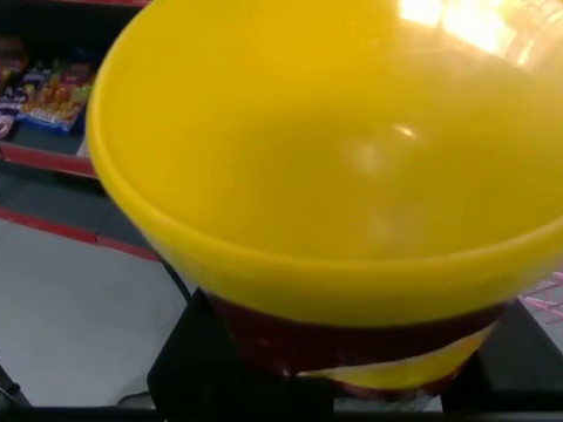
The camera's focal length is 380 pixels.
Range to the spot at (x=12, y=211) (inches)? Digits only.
52.8
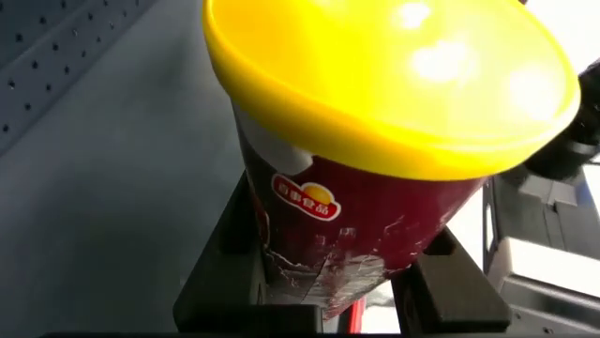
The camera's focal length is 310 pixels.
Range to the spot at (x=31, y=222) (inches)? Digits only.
8.6
